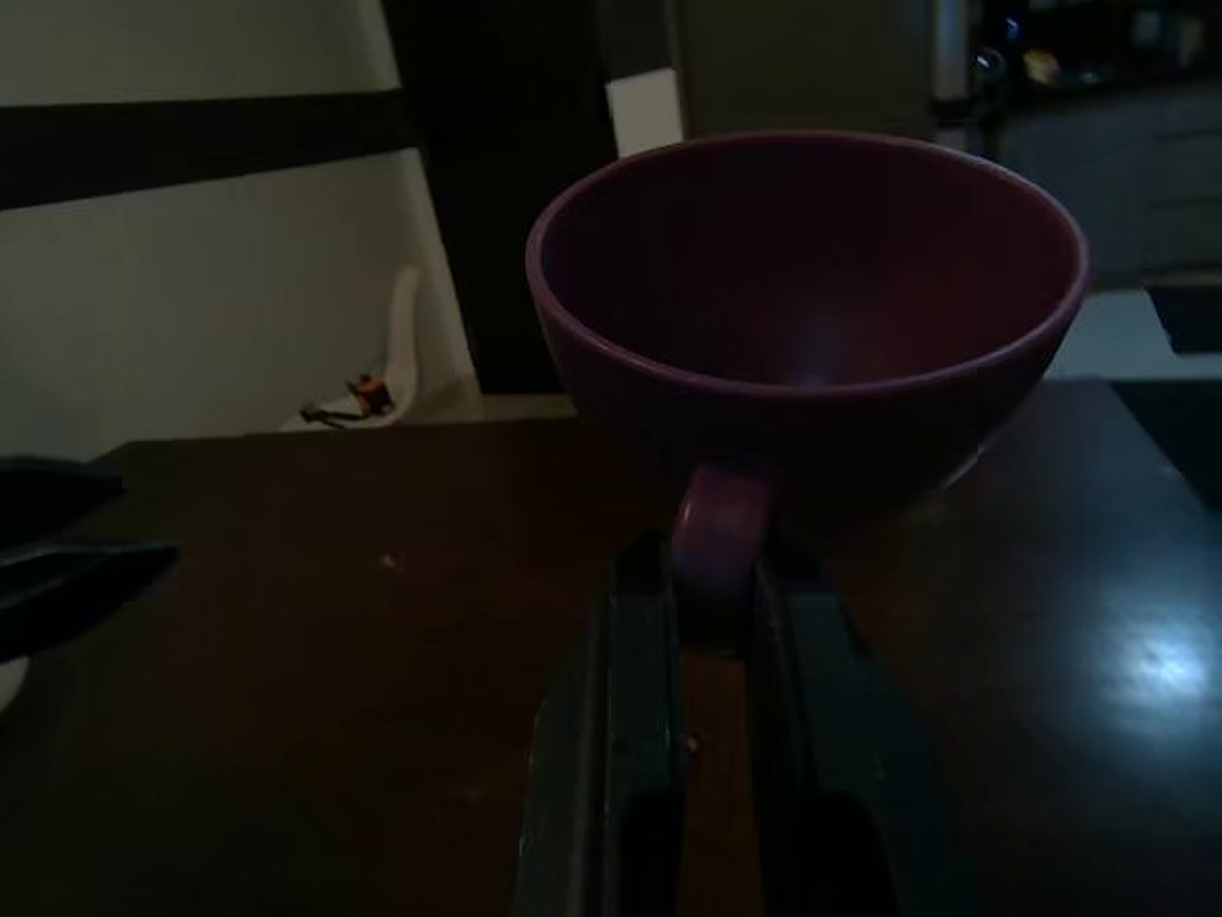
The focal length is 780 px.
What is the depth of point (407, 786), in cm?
31.5
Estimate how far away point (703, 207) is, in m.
0.162
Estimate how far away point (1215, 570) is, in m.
0.346
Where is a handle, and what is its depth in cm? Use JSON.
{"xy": [720, 533], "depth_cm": 9.9}
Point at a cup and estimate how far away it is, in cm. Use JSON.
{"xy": [812, 285], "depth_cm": 16.8}
